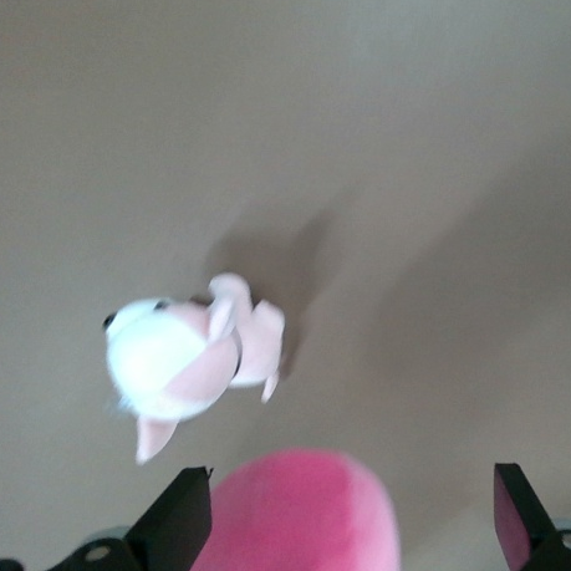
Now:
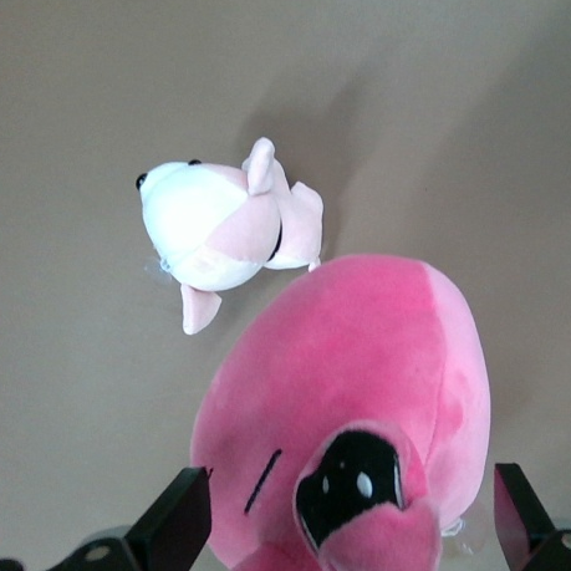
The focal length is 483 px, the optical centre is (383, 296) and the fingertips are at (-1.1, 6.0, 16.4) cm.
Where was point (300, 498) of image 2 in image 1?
out of view
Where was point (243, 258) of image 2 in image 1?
[199, 398]
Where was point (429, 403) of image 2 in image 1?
out of view
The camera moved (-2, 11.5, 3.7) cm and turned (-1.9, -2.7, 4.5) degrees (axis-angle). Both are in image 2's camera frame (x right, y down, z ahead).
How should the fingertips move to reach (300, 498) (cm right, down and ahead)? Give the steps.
Match in image 1: out of view, so can't triangulate
Depth ≈ 14.9 cm
Right of the camera = (x - centre x) · depth / focal length = (300 - 383) · 14.9 / 483 = -2.6 cm
Down from the camera = (y - centre y) · depth / focal length = (498 - 296) · 14.9 / 483 = 6.2 cm
From the fingertips = (right, down, depth) - fingertips = (-2.6, 6.2, 14.9) - (-1.1, 6.0, 16.4) = (-1.5, 0.2, -1.5) cm
Would the fingertips close on that exact spot? yes
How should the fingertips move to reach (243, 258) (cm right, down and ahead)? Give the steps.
Match in image 1: (199, 398)
Lens distortion: small
Corrected for the turn = (199, 398) rotated by (1.9, 2.7, -4.5) degrees = (233, 393)
Parallax in y = 393 - 258 = 135 px
Pixels from centre = 393 - 296 = 97 px
Depth = (focal length · move down - pixels from centre · move ahead) / parallax = (483 · 11.5 - 97 · 3.7) / 135 = (5554.5 - 358.9) / 135 = 5195.6 / 135 = 38.5 cm
Right of the camera = (x - centre x) · depth / focal length = (243 - 383) · 38.5 / 483 = -11.2 cm
Down from the camera = (y - centre y) · depth / focal length = (258 - 296) · 38.5 / 483 = -3.0 cm
From the fingertips = (right, down, depth) - fingertips = (-11.2, -3.0, 38.5) - (-1.1, 6.0, 16.4) = (-10.1, -9.0, 22.1) cm
Would the fingertips close on that exact spot? no
